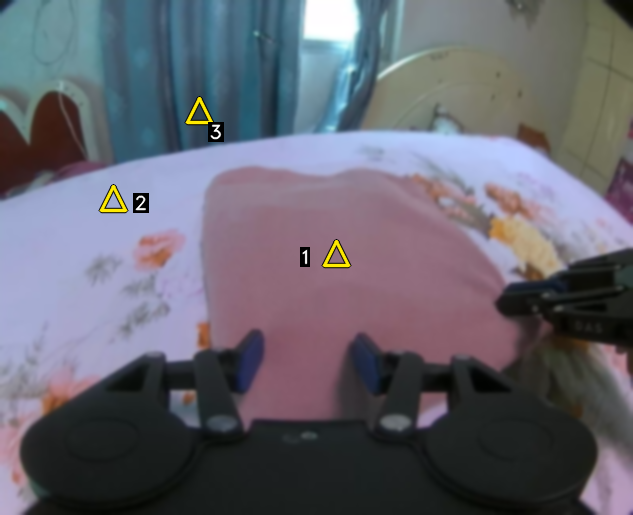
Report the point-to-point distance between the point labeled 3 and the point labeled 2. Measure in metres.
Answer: 0.997
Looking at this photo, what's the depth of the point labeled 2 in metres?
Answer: 0.317
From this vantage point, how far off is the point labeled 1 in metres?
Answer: 0.213
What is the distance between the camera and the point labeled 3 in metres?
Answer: 1.083
